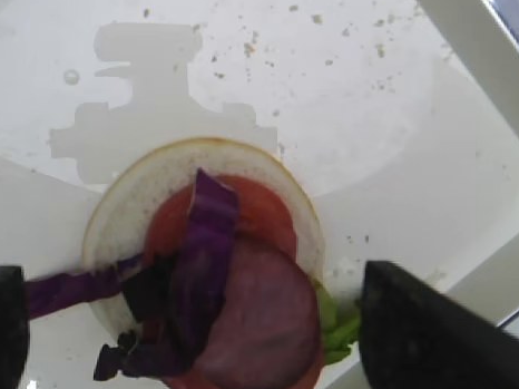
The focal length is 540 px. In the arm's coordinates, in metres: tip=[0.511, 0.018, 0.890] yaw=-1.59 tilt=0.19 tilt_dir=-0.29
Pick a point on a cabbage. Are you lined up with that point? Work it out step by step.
Cabbage: at (179, 307)
Spot straight below the gripper: (182, 219)
Gap right in the image: about -0.002 m
Gap up in the image: about -0.027 m
Image right, in the arm's axes = (cos(yaw), sin(yaw)) = (cos(-1.59), sin(-1.59)) = (-0.019, -1.000)
Image up, in the arm's axes = (-sin(yaw), cos(yaw)) = (1.000, -0.019)
Move = gap right * image right + gap up * image up = -0.002 * (-0.019, -1.000) + (-0.027) * (1.000, -0.019) = (-0.027, 0.003) m
Target = tip + move = (0.511, 0.018) + (-0.027, 0.003) = (0.484, 0.021) m
Distance to move = sqrt((-0.027)^2 + 0.003^2) = 0.027 m
Lined up (within 0.02 m)? 0.027 >= 0.02, so no
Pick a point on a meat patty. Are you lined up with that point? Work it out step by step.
Meat patty: at (263, 319)
Spot straight below the gripper: (182, 219)
Gap right in the image: about 0.028 m
Gap up in the image: about -0.035 m
Image right, in the arm's axes = (cos(yaw), sin(yaw)) = (cos(-1.59), sin(-1.59)) = (-0.019, -1.000)
Image up, in the arm's axes = (-sin(yaw), cos(yaw)) = (1.000, -0.019)
Move = gap right * image right + gap up * image up = 0.028 * (-0.019, -1.000) + (-0.035) * (1.000, -0.019) = (-0.036, -0.027) m
Target = tip + move = (0.511, 0.018) + (-0.036, -0.027) = (0.475, -0.009) m
Distance to move = sqrt((-0.036)^2 + (-0.027)^2) = 0.045 m
Lined up (within 0.02 m)? 0.045 >= 0.02, so no
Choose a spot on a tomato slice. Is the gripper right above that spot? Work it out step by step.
Tomato slice: at (264, 211)
Spot straight below the gripper: (182, 219)
Gap right in the image: about 0.030 m
Gap up in the image: about 0.000 m
Image right, in the arm's axes = (cos(yaw), sin(yaw)) = (cos(-1.59), sin(-1.59)) = (-0.019, -1.000)
Image up, in the arm's axes = (-sin(yaw), cos(yaw)) = (1.000, -0.019)
Move = gap right * image right + gap up * image up = 0.030 * (-0.019, -1.000) + 0.000 * (1.000, -0.019) = (-0.001, -0.030) m
Target = tip + move = (0.511, 0.018) + (-0.001, -0.030) = (0.510, -0.012) m
Distance to move = sqrt((-0.001)^2 + (-0.030)^2) = 0.030 m
Lined up (within 0.02 m)? 0.030 >= 0.02, so no
